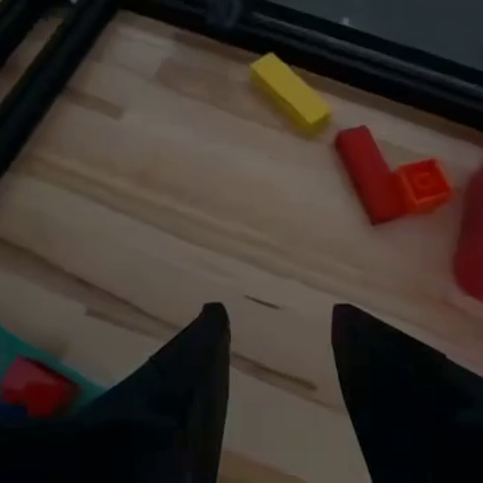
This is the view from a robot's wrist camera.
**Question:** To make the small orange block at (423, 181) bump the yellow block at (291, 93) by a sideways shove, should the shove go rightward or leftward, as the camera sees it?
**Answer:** Leftward

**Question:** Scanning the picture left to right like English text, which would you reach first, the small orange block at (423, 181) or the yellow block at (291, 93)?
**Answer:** The yellow block

